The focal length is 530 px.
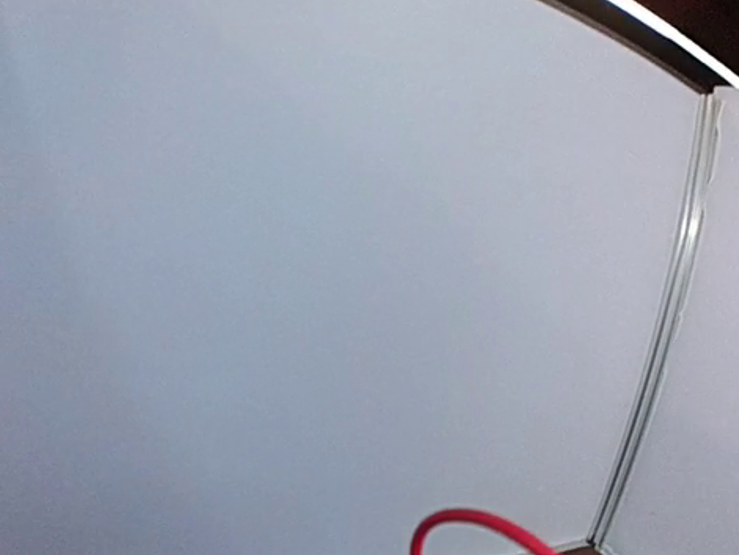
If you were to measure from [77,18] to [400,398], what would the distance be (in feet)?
2.13

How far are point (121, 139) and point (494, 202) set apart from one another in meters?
0.50

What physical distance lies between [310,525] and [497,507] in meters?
0.34

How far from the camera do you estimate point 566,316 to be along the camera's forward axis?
820 millimetres

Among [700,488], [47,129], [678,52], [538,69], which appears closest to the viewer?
[47,129]

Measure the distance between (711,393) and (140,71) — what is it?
100.7 centimetres

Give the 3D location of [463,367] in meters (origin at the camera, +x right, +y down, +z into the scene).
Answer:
(0.138, 0.132, 0.764)

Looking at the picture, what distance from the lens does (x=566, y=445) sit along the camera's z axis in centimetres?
87.9

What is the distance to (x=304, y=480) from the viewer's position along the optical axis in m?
0.71

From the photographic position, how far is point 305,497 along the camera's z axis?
71.1 cm

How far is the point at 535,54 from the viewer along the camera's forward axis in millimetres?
713

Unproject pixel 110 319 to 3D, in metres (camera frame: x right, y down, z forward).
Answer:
(-0.309, 0.046, 0.581)

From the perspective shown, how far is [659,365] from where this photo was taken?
900 millimetres

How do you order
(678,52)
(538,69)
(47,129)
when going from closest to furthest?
(47,129) → (538,69) → (678,52)

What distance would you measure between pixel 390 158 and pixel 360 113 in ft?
0.23

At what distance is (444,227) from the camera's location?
713 mm

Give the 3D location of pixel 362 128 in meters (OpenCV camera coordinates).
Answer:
(-0.010, -0.187, 0.648)

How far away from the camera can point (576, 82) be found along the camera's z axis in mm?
748

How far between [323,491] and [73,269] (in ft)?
1.49

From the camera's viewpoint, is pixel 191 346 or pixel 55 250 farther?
pixel 191 346

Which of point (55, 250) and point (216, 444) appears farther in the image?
point (216, 444)

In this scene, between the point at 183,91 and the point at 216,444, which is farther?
the point at 216,444

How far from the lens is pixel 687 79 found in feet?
10.33
